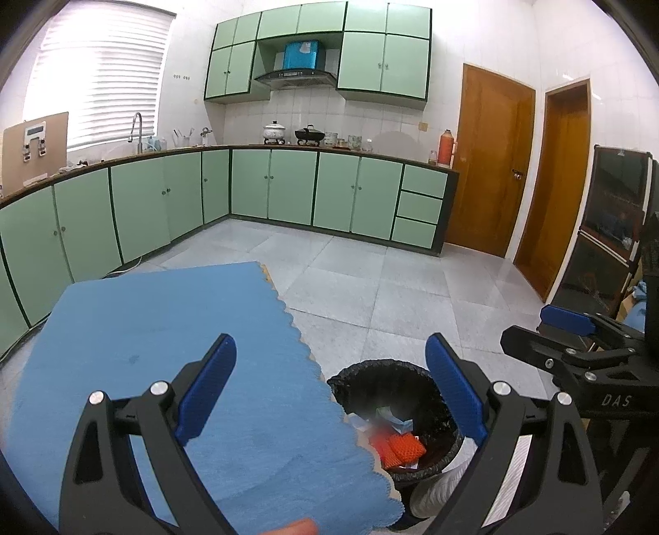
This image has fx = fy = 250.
Operator: Quick one: depth of point 201,198? Measure in meters. Reply in plain English.
Robot: Its depth is about 2.01m.
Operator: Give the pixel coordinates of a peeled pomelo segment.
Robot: I don't see the peeled pomelo segment anywhere in the frame.
Operator: Do you think the blue scalloped cloth at pixel 164,349 or point 293,112 is closer to the camera? Reply in plain English.
Robot: Looks like the blue scalloped cloth at pixel 164,349.
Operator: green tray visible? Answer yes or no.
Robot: no
